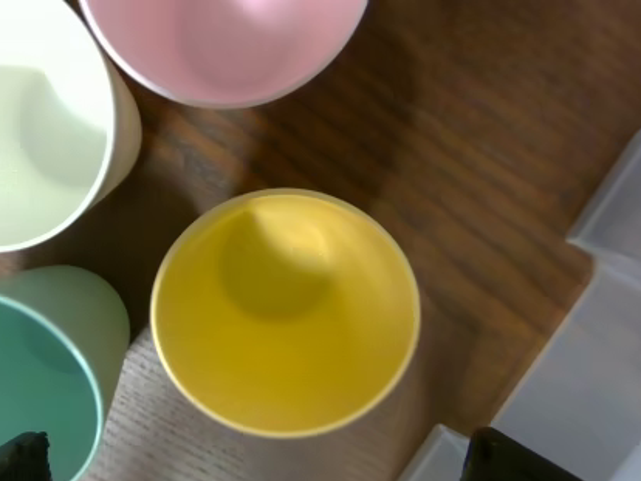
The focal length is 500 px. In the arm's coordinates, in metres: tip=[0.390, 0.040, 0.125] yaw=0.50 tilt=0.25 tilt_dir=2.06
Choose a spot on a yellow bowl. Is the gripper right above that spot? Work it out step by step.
Yellow bowl: at (285, 316)
Spot straight below the gripper: (244, 292)
Error right in the image ≈ 0.018 m
Error up in the image ≈ -0.010 m
Image right, in the arm's axes = (cos(yaw), sin(yaw)) = (cos(0.50), sin(0.50)) = (0.878, 0.479)
Image up, in the arm's axes = (-sin(yaw), cos(yaw)) = (-0.479, 0.878)
Move = error right · image right + error up · image up = 0.018 · (0.878, 0.479) + (-0.010) · (-0.479, 0.878) = (0.021, 0.000) m
Target = tip + move = (0.390, 0.040) + (0.021, 0.000) = (0.411, 0.040) m
Distance to move = √(0.021² + 0.000²) = 0.021 m
Lined up (within 0.02 m)? 0.021 ≥ 0.02, so no
